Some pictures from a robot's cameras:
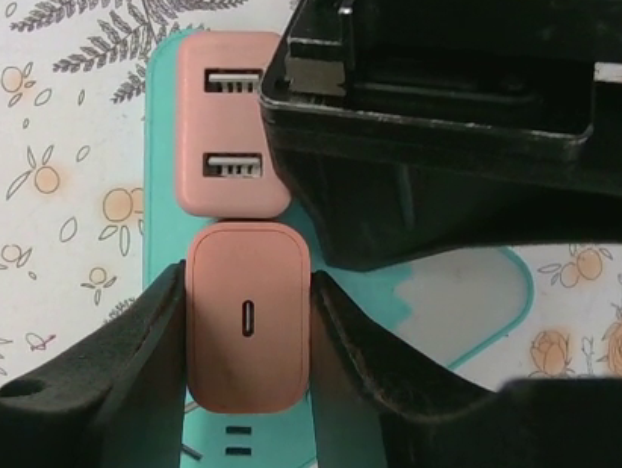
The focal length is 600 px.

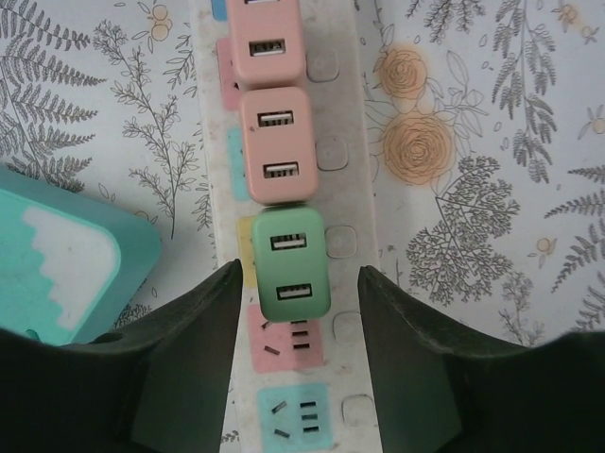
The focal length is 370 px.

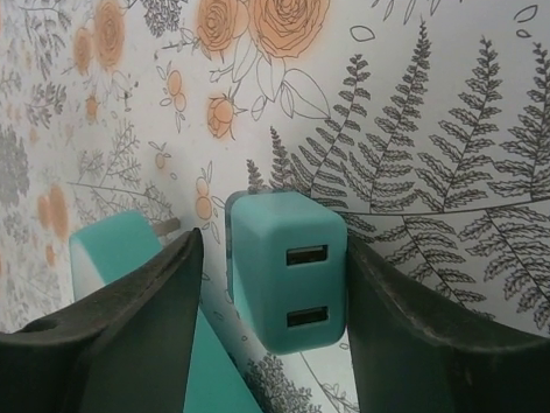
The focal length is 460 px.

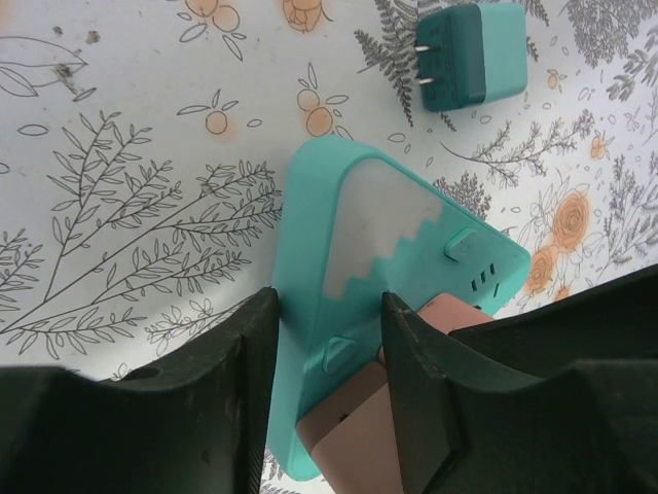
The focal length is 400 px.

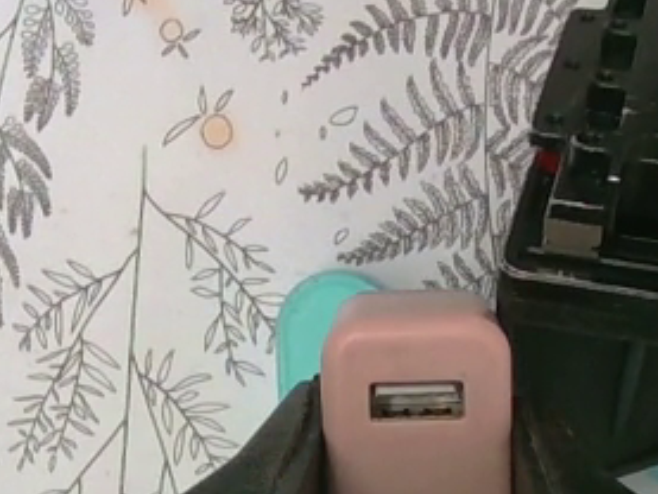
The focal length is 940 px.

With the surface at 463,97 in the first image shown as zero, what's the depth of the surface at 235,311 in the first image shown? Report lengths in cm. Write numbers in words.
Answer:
Four centimetres.
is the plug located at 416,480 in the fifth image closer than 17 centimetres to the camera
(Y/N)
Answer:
Y.
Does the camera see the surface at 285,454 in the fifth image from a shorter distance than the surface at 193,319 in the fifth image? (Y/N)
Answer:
Y.
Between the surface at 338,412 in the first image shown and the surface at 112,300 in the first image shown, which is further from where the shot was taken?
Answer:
The surface at 112,300 in the first image shown.
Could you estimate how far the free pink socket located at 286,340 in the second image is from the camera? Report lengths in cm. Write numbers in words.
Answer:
Eighteen centimetres.
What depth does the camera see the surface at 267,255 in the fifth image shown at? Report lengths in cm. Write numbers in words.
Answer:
Twenty-five centimetres.
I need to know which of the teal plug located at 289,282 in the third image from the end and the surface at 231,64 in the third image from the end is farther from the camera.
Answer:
The surface at 231,64 in the third image from the end.
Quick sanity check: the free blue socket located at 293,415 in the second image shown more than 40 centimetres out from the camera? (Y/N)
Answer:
N.
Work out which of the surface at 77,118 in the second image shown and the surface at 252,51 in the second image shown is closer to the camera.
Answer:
The surface at 252,51 in the second image shown.
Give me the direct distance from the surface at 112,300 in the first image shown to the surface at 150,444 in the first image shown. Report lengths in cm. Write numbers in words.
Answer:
Eleven centimetres.
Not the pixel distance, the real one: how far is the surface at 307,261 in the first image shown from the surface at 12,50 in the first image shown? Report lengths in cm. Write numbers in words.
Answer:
Twelve centimetres.
